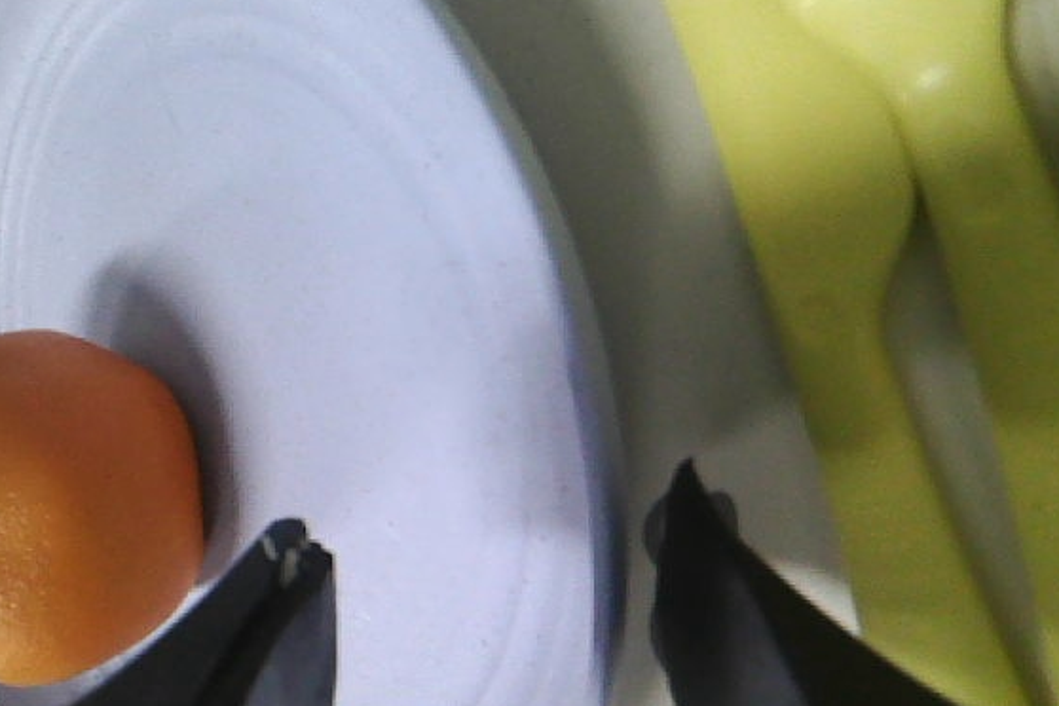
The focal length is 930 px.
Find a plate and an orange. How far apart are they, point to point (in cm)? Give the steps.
Plate: pixel (200, 141), depth ~ 19.3 cm
Orange: pixel (35, 498), depth ~ 17.2 cm
Offset in the image plane ~ 7.3 cm
Depth offset = 19.3 - 17.2 = 2.1 cm
Distance = sqrt(offset in the image plane**2 + depth offset**2) = sqrt(7.3**2 + 2.1**2) = 7.6 cm
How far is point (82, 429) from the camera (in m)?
0.179
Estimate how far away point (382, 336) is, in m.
0.170
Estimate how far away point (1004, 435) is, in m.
0.106
